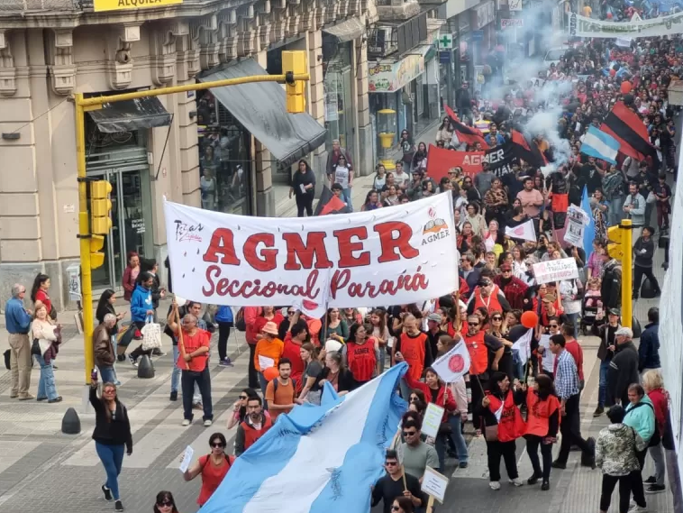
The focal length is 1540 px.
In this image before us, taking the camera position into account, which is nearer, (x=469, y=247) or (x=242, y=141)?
(x=469, y=247)

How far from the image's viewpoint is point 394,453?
13355mm

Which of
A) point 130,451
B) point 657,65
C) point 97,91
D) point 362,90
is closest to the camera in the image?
point 130,451

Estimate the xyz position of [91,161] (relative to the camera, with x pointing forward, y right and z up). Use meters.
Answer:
(25.87, -4.20, 1.59)

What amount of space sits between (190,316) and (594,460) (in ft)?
16.1

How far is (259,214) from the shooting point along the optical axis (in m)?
33.0

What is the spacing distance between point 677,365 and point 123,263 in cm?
1644

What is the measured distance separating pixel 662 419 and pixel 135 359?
906cm

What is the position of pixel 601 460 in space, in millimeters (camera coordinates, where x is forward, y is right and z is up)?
(14006, 2363, -1851)

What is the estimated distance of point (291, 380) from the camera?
16.1 m

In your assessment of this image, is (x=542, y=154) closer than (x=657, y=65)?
Yes

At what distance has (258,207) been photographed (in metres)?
32.9

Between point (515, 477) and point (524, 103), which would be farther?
point (524, 103)

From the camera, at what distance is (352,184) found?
1536 inches

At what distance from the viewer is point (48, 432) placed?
18256mm

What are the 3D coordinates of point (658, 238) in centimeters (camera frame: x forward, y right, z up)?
(2859, 587, 33)

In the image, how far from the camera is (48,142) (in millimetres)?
25203

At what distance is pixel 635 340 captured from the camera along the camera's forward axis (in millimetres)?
21346

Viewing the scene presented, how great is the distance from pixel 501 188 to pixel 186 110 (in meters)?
5.88

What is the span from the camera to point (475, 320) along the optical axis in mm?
17062

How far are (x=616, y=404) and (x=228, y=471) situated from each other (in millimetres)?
4760

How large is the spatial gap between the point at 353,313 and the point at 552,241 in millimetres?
4670

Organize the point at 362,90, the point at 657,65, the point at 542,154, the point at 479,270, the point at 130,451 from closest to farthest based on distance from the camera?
the point at 130,451, the point at 479,270, the point at 542,154, the point at 362,90, the point at 657,65
